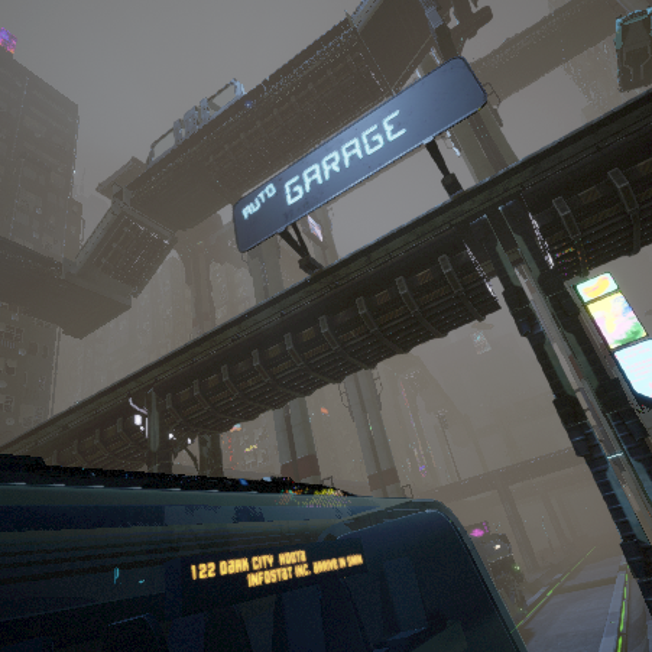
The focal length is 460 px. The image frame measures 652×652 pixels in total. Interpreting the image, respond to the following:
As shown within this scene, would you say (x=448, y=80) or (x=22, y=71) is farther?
(x=22, y=71)

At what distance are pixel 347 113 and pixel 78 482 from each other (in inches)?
1115

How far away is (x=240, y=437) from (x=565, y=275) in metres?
59.7

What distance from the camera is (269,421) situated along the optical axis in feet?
213

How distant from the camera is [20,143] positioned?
48.5 meters

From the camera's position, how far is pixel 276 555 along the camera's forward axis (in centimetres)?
292

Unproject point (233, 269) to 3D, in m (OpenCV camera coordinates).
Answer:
(-15.55, -9.74, 78.33)

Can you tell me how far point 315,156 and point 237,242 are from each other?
133 inches

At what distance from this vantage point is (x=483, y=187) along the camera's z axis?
11842mm

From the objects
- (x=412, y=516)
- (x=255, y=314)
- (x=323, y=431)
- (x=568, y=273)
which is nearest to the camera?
(x=412, y=516)

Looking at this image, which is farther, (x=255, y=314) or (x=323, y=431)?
(x=323, y=431)

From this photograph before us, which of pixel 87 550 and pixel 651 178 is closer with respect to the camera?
pixel 651 178

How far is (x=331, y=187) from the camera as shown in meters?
12.4

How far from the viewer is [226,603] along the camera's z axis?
246 centimetres

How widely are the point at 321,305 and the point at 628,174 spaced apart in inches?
339

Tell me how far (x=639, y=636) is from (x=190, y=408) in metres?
22.5

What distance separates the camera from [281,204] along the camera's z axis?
13.3 metres

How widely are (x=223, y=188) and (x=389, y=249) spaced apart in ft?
68.9

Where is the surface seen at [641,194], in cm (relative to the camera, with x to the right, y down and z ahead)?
(745, -313, 1067)

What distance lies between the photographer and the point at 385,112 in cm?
1225

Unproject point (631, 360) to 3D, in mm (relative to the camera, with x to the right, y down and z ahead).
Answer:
(6667, 733, 9981)

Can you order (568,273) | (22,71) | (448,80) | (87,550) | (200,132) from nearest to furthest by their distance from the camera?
(448,80) < (568,273) < (87,550) < (200,132) < (22,71)

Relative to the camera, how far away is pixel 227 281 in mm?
76912
